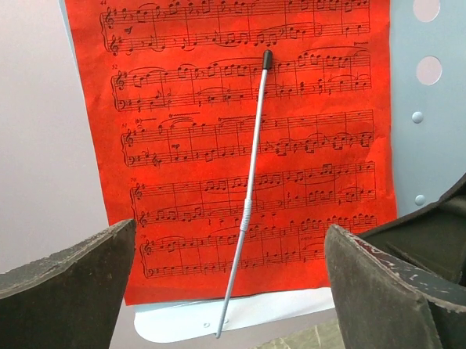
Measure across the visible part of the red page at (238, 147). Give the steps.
Actual size ≈ 20.8 cm
Opposite edges: (95, 152), (389, 143)
Size in pixels = sqrt((389 - 95)^2 + (152 - 143)^2) = 294 px
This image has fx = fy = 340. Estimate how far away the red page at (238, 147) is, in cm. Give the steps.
Distance from the camera = focal length * actual size / size in pixels = 340 * 20.8 / 294 = 24.1 cm
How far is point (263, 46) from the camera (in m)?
0.228
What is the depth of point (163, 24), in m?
0.221
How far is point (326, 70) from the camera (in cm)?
23.1
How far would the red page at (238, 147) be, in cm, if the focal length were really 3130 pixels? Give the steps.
Distance from the camera = focal length * actual size / size in pixels = 3130 * 20.8 / 294 = 221.4 cm
